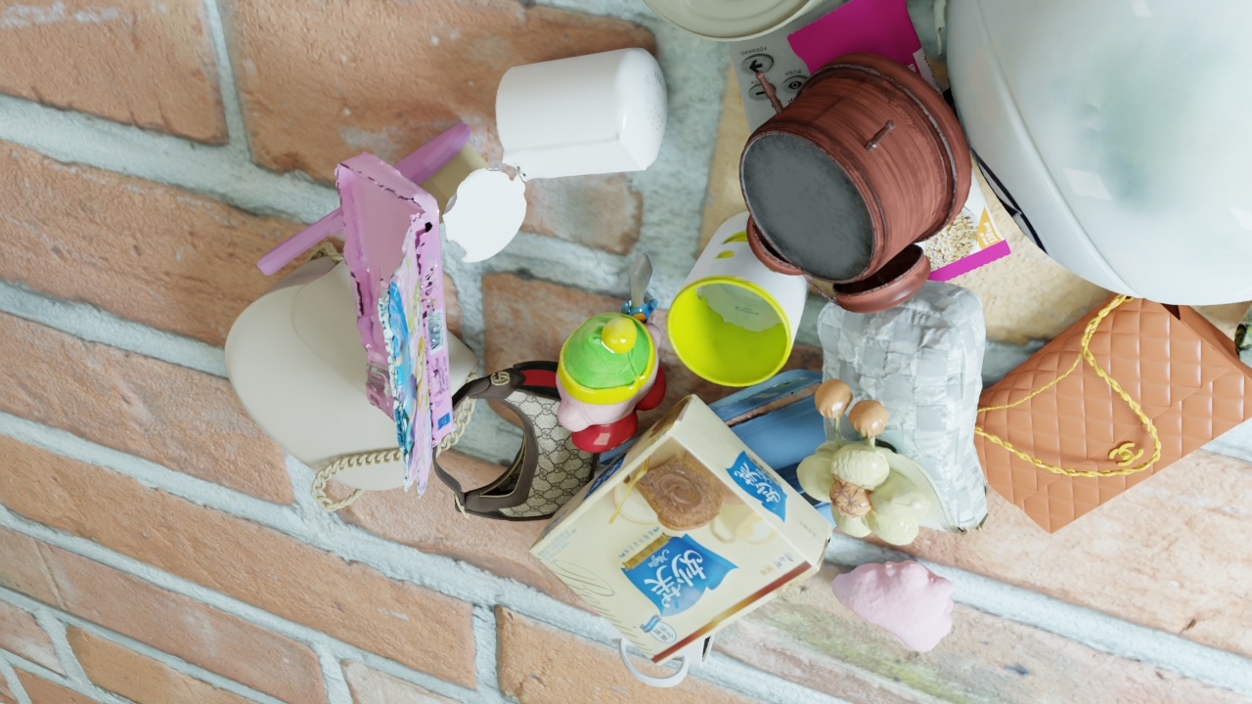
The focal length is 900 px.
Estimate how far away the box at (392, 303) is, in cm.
62.8
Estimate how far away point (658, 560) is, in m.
0.693
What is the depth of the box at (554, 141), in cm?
59.4
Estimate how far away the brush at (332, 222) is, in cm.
69.9
